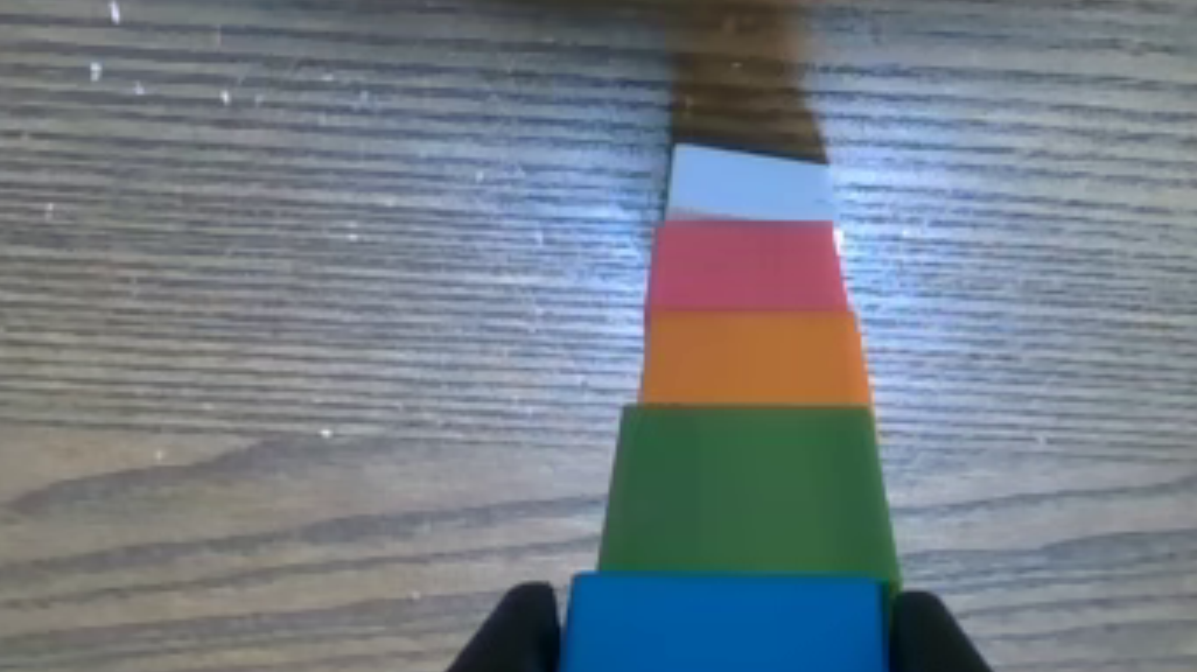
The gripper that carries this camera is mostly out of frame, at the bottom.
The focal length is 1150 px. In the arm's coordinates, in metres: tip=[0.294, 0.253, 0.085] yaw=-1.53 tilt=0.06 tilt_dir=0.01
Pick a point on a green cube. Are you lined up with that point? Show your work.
Green cube: at (747, 484)
Where the gripper would land: (727, 225)
Offset right in the picture ≈ 0.002 m
Offset up in the picture ≈ 0.007 m, after correcting for the viewing angle (in raw pixels, the point is below the landing spot)
Picture right, in the arm's axes = (cos(yaw), sin(yaw)) = (cos(-1.53), sin(-1.53)) = (0.041, -0.999)
Picture up, in the arm's axes = (-sin(yaw), cos(yaw)) = (0.999, 0.041)
Move = offset right · picture right + offset up · picture up = 0.002 · (0.041, -0.999) + 0.007 · (0.999, 0.041) = (0.007, -0.002) m
Goal = tip + move = (0.294, 0.253) + (0.007, -0.002) = (0.301, 0.251) m
Distance to move = √(0.007² + (-0.002)²) = 0.007 m
Lined up (within 0.02 m)? 0.007 < 0.02, so yes
